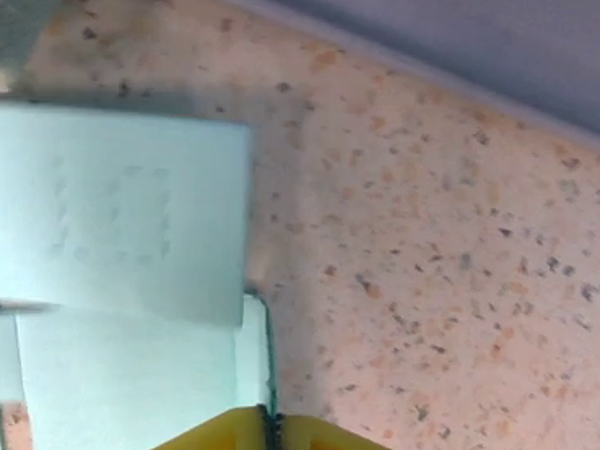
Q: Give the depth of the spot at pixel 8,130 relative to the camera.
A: 9.9 centimetres
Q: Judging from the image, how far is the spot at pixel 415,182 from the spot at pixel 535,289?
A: 3.9 centimetres
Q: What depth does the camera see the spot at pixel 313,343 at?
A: 13.0 centimetres
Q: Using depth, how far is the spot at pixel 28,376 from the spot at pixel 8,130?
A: 4.5 centimetres
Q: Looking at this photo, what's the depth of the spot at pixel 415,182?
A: 12.9 centimetres
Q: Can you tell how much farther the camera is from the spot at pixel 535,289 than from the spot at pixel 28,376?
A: 3.0 centimetres
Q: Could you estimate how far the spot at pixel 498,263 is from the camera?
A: 13.9 centimetres
